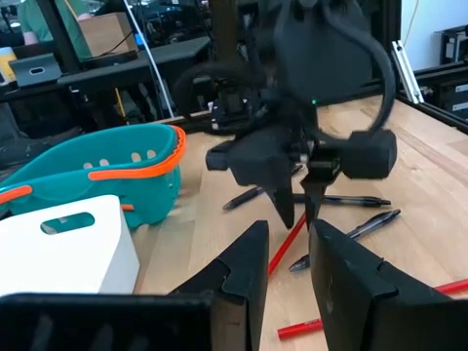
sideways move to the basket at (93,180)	Left by 201mm.
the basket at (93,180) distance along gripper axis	234mm.
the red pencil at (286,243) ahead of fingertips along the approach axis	203mm.
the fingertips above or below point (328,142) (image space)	Below.
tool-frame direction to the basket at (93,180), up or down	Down.
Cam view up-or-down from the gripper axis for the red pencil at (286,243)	Down.
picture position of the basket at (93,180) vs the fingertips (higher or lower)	Higher.
